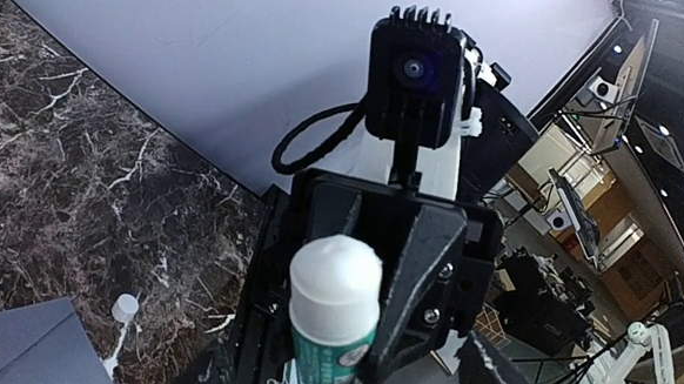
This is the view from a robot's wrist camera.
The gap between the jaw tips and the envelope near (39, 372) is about 327 millimeters.
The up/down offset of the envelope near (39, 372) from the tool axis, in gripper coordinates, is 188 millimeters down.
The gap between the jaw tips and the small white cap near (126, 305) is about 348 millimeters.
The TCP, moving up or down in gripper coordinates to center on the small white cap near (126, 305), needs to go 201 millimeters down.
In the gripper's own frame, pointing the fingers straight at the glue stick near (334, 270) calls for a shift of 4 millimeters left and 25 millimeters up.
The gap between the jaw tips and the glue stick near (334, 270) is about 26 millimeters.
